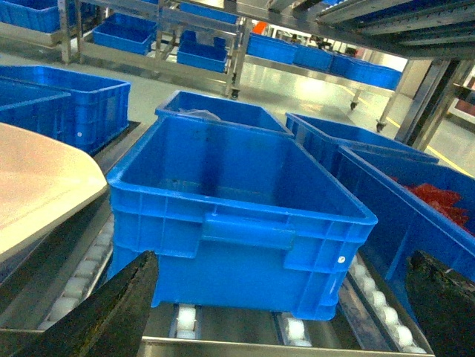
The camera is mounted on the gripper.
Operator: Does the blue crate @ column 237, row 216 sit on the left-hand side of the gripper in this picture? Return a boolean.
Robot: true
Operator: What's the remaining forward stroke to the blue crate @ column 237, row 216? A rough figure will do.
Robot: 19 centimeters
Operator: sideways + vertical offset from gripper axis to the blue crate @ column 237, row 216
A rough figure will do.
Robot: left by 2 centimeters and down by 12 centimeters
